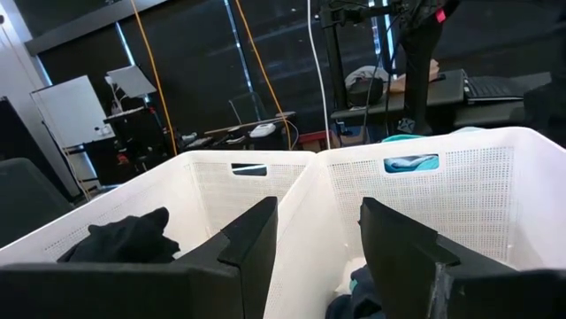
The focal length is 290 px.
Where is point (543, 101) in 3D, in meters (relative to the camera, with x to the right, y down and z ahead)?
(0.385, -0.090, 0.422)

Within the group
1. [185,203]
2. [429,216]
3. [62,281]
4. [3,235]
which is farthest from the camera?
[3,235]

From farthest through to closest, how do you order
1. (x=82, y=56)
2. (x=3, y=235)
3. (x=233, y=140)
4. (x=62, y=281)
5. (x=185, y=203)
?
(x=82, y=56) → (x=233, y=140) → (x=3, y=235) → (x=185, y=203) → (x=62, y=281)

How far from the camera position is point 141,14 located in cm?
327.9

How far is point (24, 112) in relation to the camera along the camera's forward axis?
3.465 meters

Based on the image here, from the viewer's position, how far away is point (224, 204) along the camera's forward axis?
25.15 inches

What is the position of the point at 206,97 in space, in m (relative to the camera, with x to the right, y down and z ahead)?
(-0.938, -0.761, 3.396)

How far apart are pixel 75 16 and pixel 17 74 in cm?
101.6

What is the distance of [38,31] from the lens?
357.1cm

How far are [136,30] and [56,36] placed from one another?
43.88 inches

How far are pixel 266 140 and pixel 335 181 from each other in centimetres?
169.8

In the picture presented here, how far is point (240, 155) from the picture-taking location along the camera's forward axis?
0.587 m

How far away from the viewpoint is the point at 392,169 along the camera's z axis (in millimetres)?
480

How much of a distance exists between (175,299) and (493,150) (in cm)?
48.5

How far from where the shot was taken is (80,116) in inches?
135.32

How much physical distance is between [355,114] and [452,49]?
224.2 cm

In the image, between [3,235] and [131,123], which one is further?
[131,123]

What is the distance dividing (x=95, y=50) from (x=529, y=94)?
4288mm

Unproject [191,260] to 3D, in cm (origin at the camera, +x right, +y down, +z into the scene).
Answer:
(-2.0, 2.1, 6.1)

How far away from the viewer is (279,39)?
308.3 cm

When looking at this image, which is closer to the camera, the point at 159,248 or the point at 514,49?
the point at 159,248

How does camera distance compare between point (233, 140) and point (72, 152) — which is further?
point (72, 152)

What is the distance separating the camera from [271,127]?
2.253m
